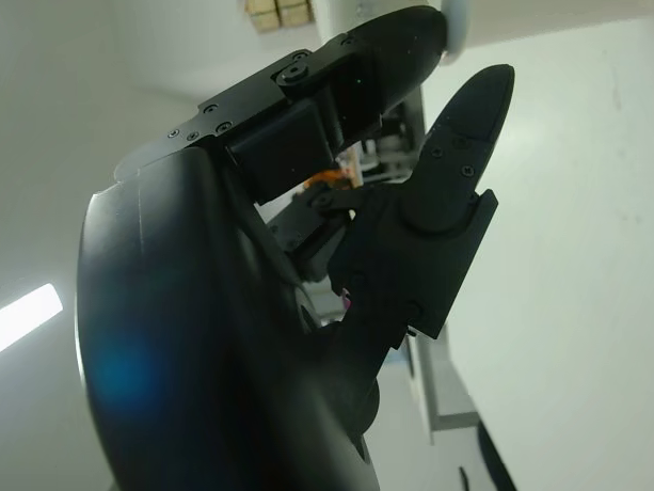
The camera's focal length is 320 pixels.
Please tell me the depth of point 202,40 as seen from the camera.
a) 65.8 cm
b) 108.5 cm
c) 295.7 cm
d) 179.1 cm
c
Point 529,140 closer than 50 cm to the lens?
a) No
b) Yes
b
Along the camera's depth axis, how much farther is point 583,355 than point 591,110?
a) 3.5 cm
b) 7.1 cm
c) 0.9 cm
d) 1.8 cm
b
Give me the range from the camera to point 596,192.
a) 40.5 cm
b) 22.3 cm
b
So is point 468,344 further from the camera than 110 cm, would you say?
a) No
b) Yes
a
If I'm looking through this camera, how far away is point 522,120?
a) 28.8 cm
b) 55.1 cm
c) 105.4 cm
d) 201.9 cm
a
